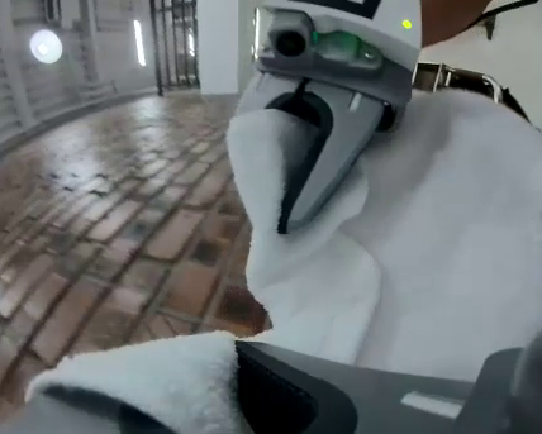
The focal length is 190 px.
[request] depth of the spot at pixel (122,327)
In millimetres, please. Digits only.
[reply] 131
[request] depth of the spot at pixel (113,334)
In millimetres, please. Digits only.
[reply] 122
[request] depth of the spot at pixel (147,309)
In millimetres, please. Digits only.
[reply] 154
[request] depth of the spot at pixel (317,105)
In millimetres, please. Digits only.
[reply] 116
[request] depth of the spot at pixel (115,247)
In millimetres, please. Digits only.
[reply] 209
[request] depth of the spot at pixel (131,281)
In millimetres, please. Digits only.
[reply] 174
